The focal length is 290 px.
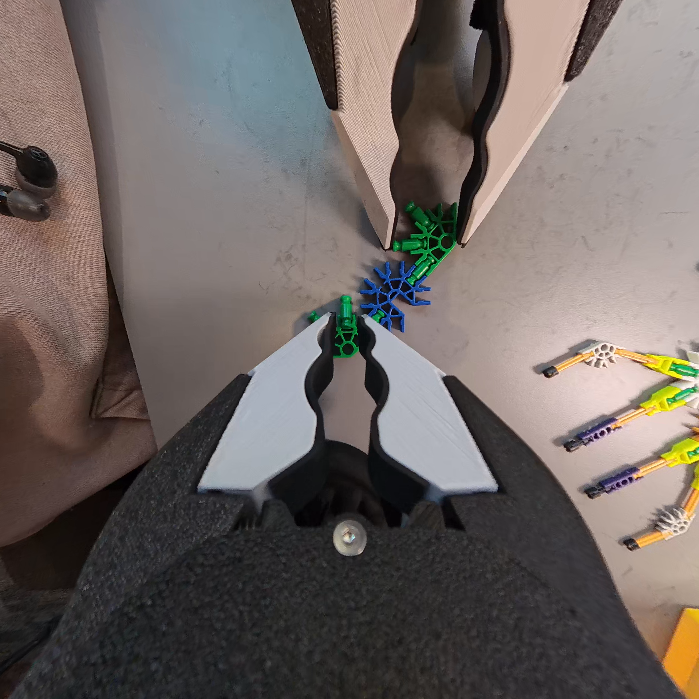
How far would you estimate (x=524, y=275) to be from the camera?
0.16 m

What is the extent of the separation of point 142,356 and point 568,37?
8.89 inches

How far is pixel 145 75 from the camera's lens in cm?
14.4

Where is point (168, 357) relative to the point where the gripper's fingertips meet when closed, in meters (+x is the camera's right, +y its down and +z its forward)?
(-0.106, 0.019, 0.019)

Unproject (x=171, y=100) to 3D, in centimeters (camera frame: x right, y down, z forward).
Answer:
(-8.9, -12.4, 14.6)

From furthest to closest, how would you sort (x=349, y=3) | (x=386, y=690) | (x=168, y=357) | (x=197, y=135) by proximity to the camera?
(x=168, y=357) → (x=197, y=135) → (x=349, y=3) → (x=386, y=690)

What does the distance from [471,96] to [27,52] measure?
0.638ft

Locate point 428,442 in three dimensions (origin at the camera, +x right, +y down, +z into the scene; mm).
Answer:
(20, 24, 74)

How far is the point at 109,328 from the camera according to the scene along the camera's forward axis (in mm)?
172

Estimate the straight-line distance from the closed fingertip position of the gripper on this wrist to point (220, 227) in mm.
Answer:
86

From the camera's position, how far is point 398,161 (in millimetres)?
150

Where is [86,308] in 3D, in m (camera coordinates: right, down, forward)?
(-0.132, -0.021, 0.147)

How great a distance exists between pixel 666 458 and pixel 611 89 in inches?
7.94

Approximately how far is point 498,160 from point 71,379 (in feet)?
0.73

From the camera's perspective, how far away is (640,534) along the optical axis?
0.613 ft

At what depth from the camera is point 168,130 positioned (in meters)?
0.15

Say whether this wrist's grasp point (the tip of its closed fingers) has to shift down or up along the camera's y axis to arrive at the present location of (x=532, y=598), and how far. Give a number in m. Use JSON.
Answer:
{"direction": "down", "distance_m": 0.052}

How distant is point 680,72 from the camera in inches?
5.50

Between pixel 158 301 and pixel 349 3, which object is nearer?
pixel 349 3

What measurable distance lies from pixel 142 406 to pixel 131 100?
0.17 meters

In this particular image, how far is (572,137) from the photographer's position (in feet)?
0.48

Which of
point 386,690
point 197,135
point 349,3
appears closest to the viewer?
point 386,690

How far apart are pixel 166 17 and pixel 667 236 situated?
27.2 centimetres

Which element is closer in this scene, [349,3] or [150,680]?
[150,680]

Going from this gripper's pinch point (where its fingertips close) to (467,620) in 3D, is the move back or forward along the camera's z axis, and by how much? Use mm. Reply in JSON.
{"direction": "back", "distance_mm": 110}

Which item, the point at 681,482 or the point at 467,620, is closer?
the point at 467,620

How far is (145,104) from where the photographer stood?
0.15 metres
